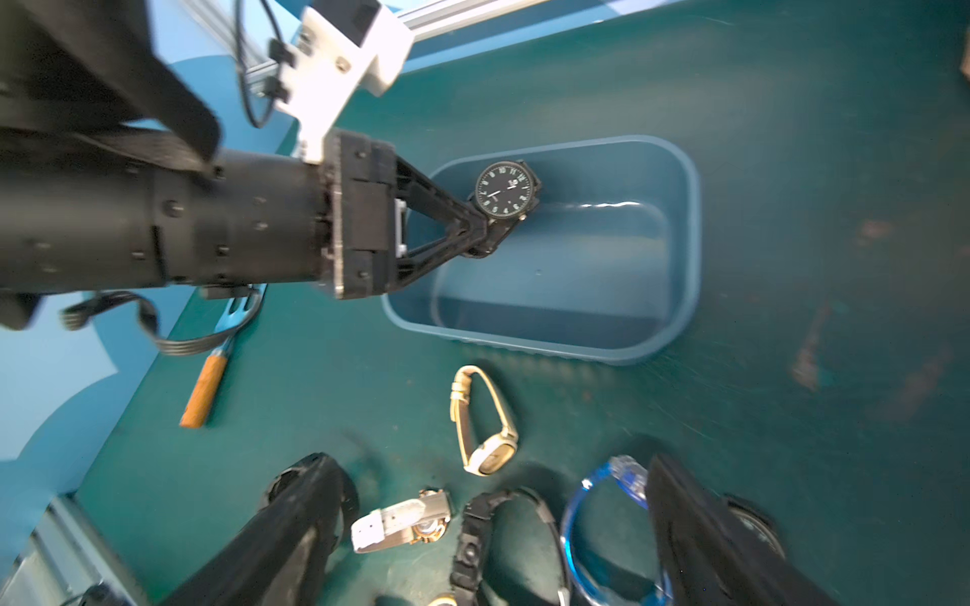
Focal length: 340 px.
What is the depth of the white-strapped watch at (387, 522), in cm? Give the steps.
Real span: about 7.2 cm
Edges: (350, 529), (450, 512)
Span in the image = sqrt((450 - 350)^2 + (529 - 512)^2) = 101 px
Depth = focal length * real span / span in the image = 340 * 7.2 / 101 = 24.2 cm
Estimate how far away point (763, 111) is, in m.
0.302
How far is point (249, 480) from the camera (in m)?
0.361
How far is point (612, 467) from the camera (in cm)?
21.3
